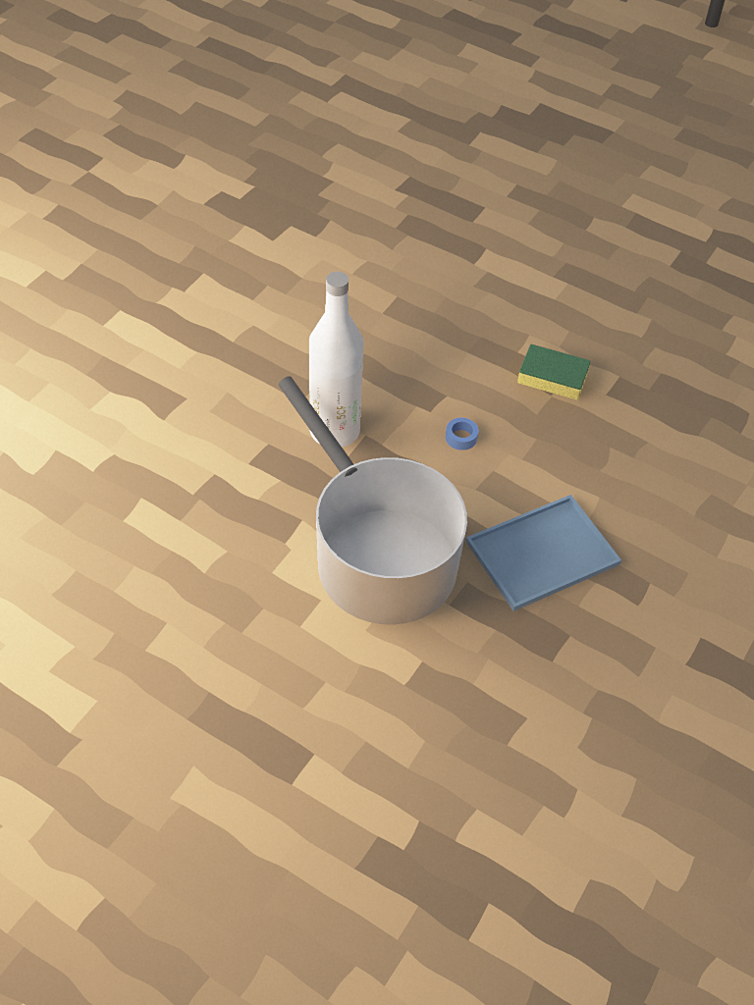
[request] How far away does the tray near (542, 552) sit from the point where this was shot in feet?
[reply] It's roughly 6 ft from the lens.
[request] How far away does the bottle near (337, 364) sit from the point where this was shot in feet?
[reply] It's roughly 6 ft from the lens.
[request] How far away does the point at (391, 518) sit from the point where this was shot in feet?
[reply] It's roughly 6 ft from the lens.
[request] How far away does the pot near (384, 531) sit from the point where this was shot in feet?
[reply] It's roughly 6 ft from the lens.
